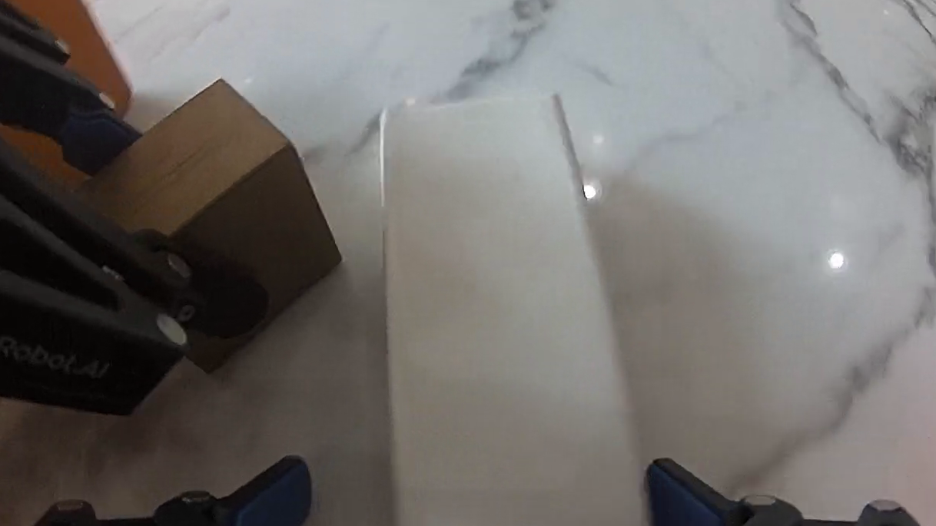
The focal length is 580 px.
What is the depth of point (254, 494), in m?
0.103
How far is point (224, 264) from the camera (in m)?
0.138
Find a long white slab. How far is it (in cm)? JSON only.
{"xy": [497, 304], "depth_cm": 13.8}
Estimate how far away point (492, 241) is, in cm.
14.9
